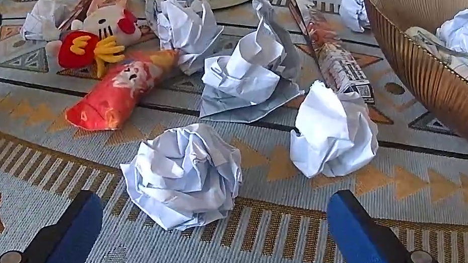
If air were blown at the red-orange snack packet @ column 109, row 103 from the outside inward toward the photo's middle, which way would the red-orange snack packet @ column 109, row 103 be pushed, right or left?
right

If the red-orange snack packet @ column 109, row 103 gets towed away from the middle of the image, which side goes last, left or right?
right

